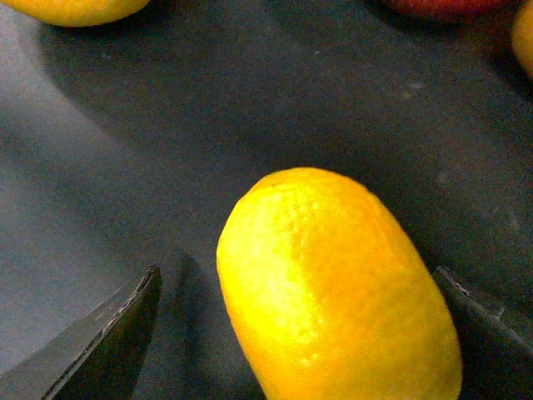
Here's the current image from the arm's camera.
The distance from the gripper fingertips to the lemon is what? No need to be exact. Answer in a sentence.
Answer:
The lemon sits 3 centimeters from the gripper's fingertips.
